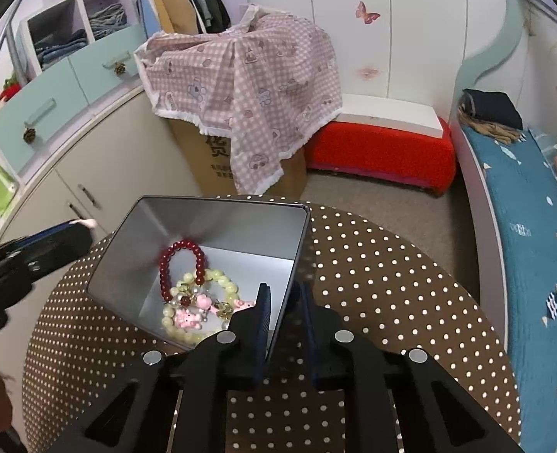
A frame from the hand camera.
> I need the actual distance from the spot at pixel x=352, y=154 to the spot at pixel x=284, y=191, not the on-screen one. [mm] Reply in plain English.
Around 394 mm, point to point.
> The spot at pixel x=306, y=240: more than 200 mm from the lens or not? Write 1 for yes and 0 for no.
0
> In three-dimensional space, how far apart are the spot at pixel x=306, y=240 and the spot at pixel x=192, y=182? [mm] Reply in plain English.
Approximately 1126 mm.
> i need the depth for the spot at pixel x=178, y=299
[mm] Reply in plain English.
About 176 mm.
> Tell me how far into the scene the spot at pixel x=284, y=191 sits, measured from the camera. [mm] Reply in plain English.
Somewhere near 1089 mm.
> Compare the spot at pixel x=425, y=104 with the spot at pixel x=158, y=327: which one is closer to the camera? Reply in plain English.
The closer one is the spot at pixel x=158, y=327.
